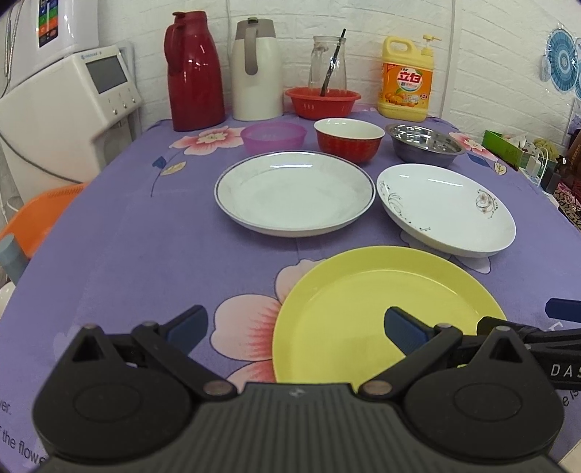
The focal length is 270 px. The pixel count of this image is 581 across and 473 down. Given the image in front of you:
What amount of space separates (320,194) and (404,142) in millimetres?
174

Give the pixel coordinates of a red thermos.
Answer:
(193,72)

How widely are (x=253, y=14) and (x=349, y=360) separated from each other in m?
0.781

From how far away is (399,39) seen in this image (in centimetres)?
52.7

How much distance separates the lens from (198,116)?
22.12 inches

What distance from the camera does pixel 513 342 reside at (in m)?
0.065

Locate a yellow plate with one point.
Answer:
[381,309]

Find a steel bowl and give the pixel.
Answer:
(424, 142)

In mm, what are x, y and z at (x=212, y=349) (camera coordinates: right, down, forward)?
(-55, 78, 173)

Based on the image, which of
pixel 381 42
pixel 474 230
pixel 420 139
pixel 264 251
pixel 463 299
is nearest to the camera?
pixel 463 299

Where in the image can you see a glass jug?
[327, 65]

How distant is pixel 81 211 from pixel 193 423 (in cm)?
39.7

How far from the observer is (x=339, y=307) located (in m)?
0.198

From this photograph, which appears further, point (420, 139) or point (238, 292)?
point (420, 139)

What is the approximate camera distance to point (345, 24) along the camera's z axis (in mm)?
566

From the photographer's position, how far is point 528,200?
1.110ft

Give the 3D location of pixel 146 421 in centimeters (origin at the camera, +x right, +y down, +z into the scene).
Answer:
(-3.1, 3.9, 4.2)

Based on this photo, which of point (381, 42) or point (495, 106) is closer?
point (381, 42)

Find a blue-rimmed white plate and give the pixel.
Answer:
[294,192]

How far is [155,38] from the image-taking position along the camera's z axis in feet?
1.764

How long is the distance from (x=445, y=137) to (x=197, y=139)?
0.468 m

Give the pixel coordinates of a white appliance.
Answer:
(68, 108)

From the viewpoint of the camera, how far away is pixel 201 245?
0.837 ft
